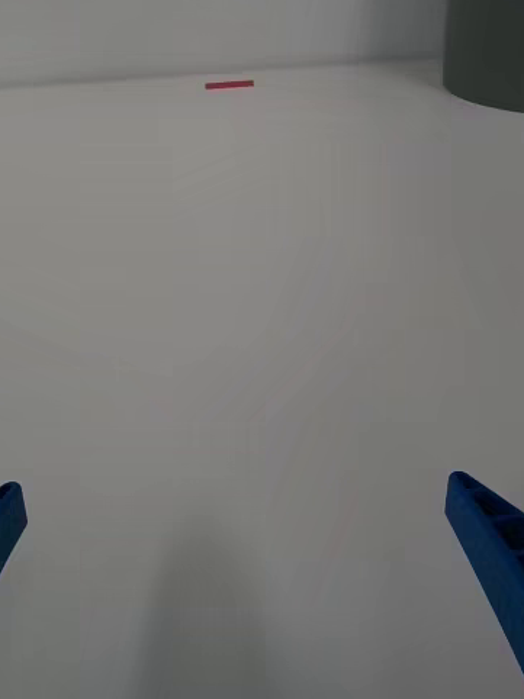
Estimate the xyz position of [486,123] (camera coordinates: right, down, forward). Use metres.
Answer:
(0.171, -0.172, 0.434)

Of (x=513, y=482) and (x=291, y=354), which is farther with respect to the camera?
(x=291, y=354)

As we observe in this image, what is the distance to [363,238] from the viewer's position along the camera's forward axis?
318 mm

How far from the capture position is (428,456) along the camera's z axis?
209 mm

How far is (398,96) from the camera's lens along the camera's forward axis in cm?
48.5

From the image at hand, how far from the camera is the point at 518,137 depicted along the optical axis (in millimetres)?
412

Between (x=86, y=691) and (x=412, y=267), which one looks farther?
(x=412, y=267)

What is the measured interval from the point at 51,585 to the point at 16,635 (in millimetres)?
16

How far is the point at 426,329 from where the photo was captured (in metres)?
0.260

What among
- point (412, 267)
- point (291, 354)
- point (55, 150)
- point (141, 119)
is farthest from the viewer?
point (141, 119)

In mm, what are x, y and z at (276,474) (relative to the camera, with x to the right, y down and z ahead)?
(5, 45, 204)

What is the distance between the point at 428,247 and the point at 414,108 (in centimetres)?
21.2

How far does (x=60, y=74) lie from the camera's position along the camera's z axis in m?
0.543

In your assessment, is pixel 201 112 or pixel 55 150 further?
pixel 201 112

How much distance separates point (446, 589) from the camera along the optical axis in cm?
17.3

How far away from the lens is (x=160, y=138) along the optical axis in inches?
17.21

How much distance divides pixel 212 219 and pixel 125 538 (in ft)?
0.681

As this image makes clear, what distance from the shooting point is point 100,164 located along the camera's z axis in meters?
0.404

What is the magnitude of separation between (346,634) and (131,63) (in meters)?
0.543

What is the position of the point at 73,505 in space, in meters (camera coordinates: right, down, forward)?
(-0.066, 0.054, 0.197)

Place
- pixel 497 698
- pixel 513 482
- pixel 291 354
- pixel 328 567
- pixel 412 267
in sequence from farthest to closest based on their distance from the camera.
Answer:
1. pixel 412 267
2. pixel 291 354
3. pixel 513 482
4. pixel 328 567
5. pixel 497 698

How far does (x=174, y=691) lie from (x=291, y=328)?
0.505ft

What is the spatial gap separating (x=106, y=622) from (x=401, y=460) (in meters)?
0.111
